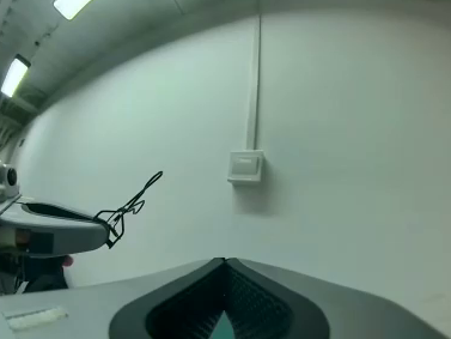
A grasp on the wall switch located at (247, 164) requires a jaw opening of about 84 millimetres.
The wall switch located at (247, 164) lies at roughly 445 millimetres from the camera.
